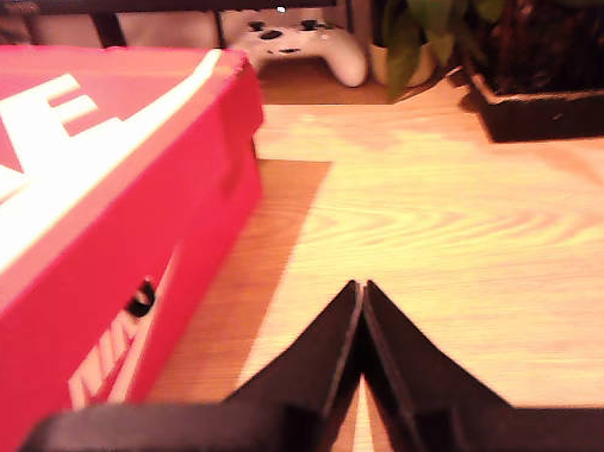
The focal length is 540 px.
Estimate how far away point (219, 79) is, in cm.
32.9
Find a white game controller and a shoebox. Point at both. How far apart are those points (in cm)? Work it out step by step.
White game controller: pixel (312, 37), depth ≈ 56.9 cm
Shoebox: pixel (113, 186), depth ≈ 23.2 cm
Difference across the image ≈ 16.4 cm
Depth difference = 56.9 - 23.2 = 33.7 cm
Distance = √(difference across the image² + depth difference²) = √(16.4² + 33.7²) = 37.5 cm
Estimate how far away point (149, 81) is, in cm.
33.1
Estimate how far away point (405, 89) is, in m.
0.552
